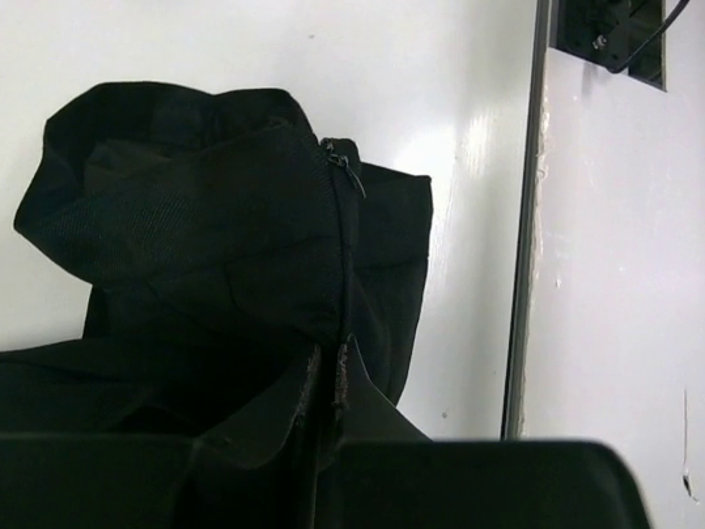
<question>Which sits further from the lens, the point at column 637, row 163 or the point at column 196, row 43?</question>
<answer>point at column 637, row 163</answer>
<question>Which sits further from the lens, the point at column 696, row 205 or the point at column 474, row 289?</question>
<answer>point at column 696, row 205</answer>
<question>Say whether the point at column 430, row 158 is located less than 59 centimeters from the camera that shot this.</question>
<answer>yes</answer>
<question>Estimate the camera's range to the point at column 556, row 97. [centimeters]</question>
<answer>45.6</answer>
<question>The point at column 696, row 205 and the point at column 637, row 163: distance in centimeters?</question>
<answer>6.9</answer>
<question>distance camera the point at column 563, row 190
[centimeters]</question>
<answer>43.3</answer>
